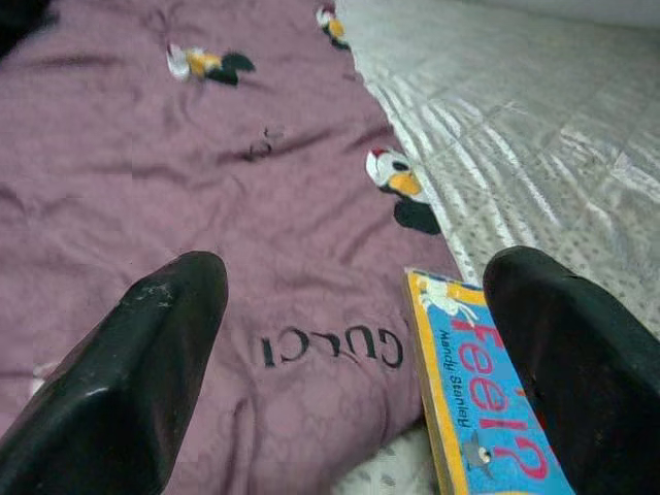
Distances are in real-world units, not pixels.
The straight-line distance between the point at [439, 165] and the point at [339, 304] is 31 cm.
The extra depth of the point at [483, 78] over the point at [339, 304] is 50 cm.
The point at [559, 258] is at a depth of 43 cm.
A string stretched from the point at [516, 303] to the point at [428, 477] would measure 21 cm.
